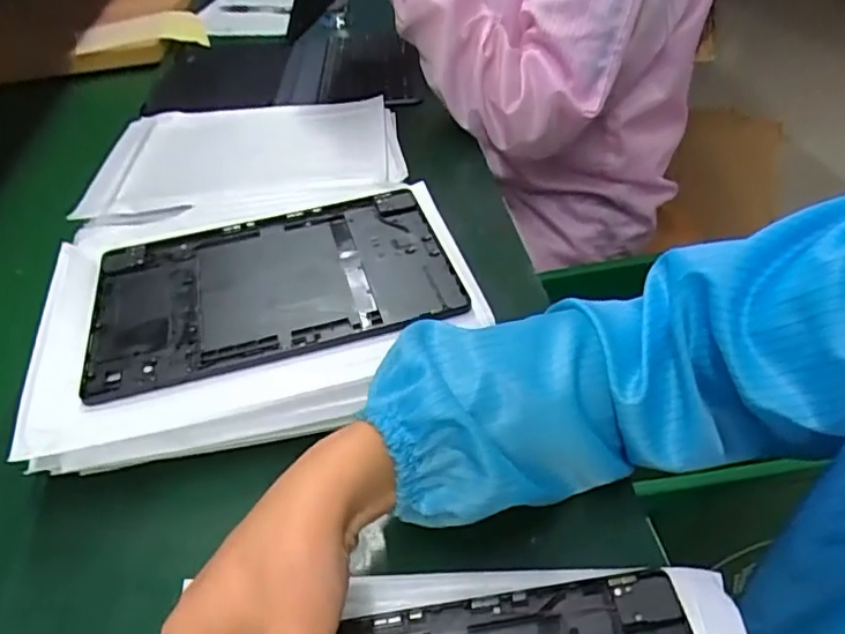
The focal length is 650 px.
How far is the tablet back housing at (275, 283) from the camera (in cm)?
45.1
